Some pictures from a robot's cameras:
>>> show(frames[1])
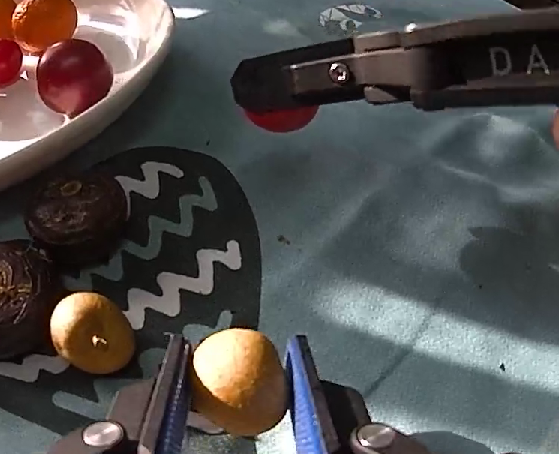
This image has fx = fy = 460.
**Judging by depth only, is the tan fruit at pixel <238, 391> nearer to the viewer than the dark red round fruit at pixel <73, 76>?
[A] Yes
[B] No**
[A] Yes

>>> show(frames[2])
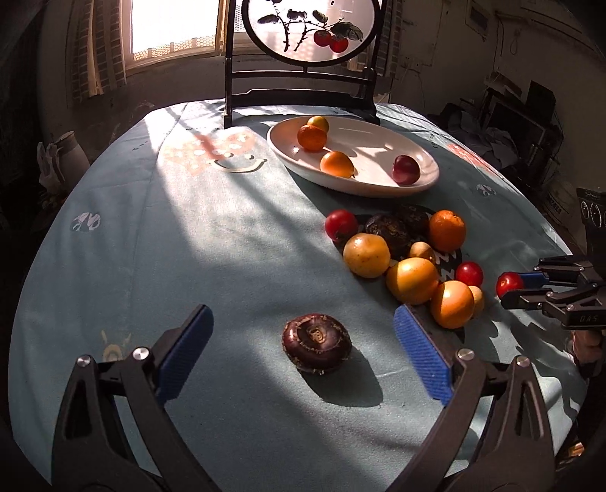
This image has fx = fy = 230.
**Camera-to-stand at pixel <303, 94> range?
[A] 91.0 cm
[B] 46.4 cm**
[B] 46.4 cm

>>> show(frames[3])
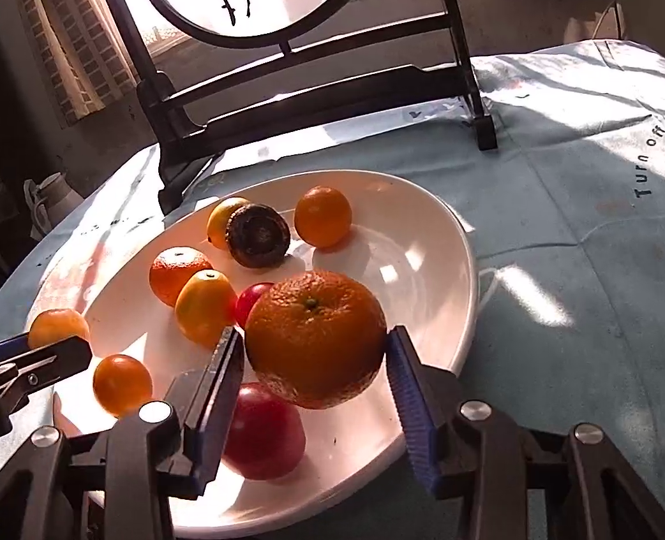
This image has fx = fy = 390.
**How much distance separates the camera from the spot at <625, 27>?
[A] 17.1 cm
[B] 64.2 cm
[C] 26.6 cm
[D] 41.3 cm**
[B] 64.2 cm

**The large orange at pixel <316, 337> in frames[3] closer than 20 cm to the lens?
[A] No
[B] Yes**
[B] Yes

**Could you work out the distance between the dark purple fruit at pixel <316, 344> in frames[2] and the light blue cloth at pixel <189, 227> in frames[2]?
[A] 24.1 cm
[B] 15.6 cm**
[B] 15.6 cm

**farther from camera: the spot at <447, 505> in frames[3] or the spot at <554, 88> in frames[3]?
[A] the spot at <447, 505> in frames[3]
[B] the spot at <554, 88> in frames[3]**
[B] the spot at <554, 88> in frames[3]

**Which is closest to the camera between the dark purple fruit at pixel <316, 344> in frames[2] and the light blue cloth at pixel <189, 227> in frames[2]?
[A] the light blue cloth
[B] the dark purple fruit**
[B] the dark purple fruit

